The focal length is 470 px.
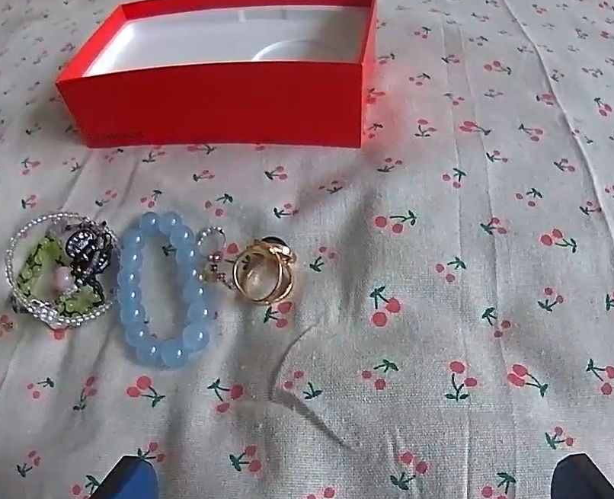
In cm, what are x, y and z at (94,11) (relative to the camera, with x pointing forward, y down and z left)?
(40.7, -25.3, 22.4)

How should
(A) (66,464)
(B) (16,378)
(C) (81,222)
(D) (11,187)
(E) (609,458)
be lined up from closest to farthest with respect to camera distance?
(E) (609,458)
(A) (66,464)
(B) (16,378)
(C) (81,222)
(D) (11,187)

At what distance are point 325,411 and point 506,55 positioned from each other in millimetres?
272

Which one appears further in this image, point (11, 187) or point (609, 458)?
point (11, 187)

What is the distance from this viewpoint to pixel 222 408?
0.564 feet

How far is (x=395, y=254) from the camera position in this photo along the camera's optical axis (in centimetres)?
20.5

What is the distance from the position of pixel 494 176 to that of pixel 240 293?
0.459ft

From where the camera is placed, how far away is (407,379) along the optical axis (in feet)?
0.551

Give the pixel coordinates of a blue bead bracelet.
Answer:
(164, 289)

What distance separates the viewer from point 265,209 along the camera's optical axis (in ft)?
0.760

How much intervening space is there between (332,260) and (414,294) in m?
0.040

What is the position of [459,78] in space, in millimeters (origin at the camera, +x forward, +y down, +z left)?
(285, -116, -97)

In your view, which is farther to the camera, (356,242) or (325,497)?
(356,242)

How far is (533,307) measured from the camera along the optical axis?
18.5 cm

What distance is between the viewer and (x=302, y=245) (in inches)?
8.53

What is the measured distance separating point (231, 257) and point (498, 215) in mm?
129

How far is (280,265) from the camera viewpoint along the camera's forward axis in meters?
0.205

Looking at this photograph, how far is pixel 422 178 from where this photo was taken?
22.9cm
